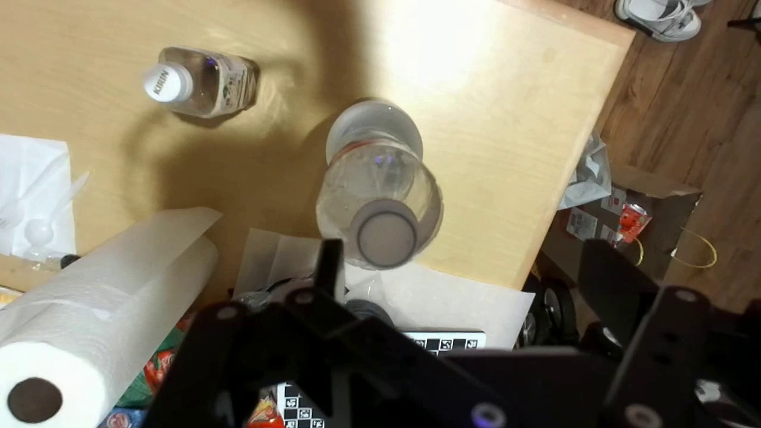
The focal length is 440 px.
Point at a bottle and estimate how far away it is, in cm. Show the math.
Position in the image: (199, 81)
Endpoints: (194, 115), (205, 51)
Span in pixels = √((205 - 194)² + (115 - 51)²) = 65 px
Real span ≈ 5.8 cm
Depth = focal length · real span / span in pixels = 440 · 5.8 / 65 = 39.3 cm
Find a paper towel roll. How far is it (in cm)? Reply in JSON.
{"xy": [75, 354], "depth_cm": 32.7}
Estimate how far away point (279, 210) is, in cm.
60.4
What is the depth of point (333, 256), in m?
0.141
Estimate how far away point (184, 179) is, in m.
0.586
